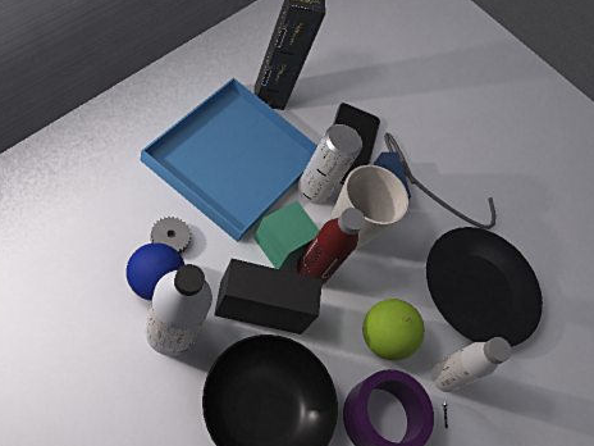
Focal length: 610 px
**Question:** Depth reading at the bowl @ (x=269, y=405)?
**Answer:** That's 751 mm.

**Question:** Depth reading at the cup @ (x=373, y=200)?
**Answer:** That's 890 mm.

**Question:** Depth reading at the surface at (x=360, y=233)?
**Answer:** That's 837 mm.

